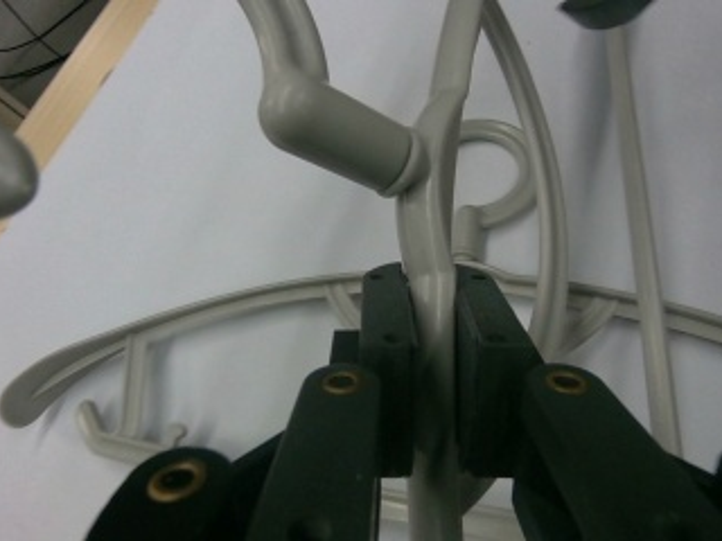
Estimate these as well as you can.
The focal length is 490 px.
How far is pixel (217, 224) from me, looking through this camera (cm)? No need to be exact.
around 28 centimeters

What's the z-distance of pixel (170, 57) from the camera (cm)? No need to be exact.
around 36 centimeters

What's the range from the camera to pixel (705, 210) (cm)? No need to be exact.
around 20 centimeters

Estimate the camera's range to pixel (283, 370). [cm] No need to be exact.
around 23 centimeters

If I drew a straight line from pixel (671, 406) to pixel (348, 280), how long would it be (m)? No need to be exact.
around 0.14 meters

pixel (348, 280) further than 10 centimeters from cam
yes

